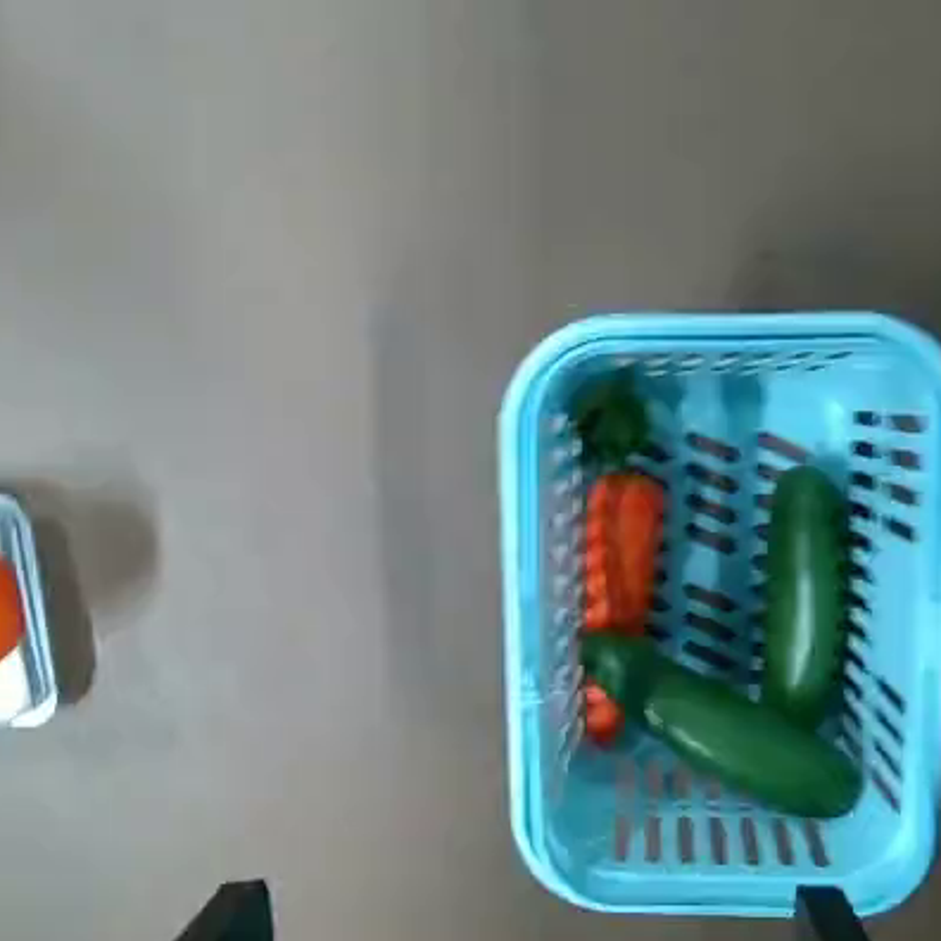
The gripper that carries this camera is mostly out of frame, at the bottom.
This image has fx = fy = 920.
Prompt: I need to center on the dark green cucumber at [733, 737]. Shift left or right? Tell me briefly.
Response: I'm going with right.

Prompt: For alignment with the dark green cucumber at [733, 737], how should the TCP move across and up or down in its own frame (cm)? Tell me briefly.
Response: It's 8.3 cm right and 7.0 cm down.

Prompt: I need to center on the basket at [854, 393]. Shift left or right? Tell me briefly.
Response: Right.

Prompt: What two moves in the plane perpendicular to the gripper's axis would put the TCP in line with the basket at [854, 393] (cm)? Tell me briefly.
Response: Shift 15.2 cm right and 11.3 cm up.

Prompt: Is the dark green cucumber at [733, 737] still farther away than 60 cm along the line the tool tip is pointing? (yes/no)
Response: no

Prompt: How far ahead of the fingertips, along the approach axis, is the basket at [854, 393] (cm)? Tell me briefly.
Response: About 36.4 cm, forward only.

